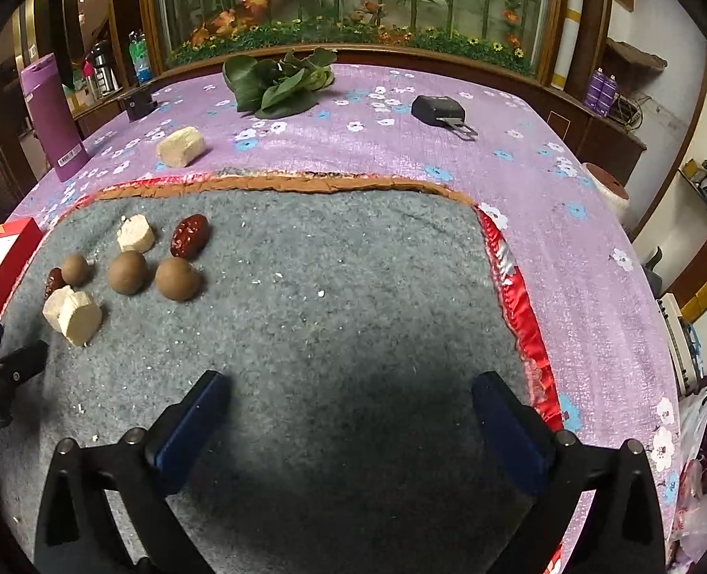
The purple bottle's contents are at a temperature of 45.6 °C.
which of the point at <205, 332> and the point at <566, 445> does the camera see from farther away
The point at <205, 332>.
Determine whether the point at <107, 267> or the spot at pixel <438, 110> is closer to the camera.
The point at <107, 267>.
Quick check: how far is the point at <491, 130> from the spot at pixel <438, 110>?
7.9 cm.
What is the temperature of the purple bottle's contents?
The contents of the purple bottle are at 45.6 °C.
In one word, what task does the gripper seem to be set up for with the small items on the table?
Sorting
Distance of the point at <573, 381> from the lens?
11.3 cm.
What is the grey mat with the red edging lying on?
The grey mat is lying on a purple flowered tablecloth.
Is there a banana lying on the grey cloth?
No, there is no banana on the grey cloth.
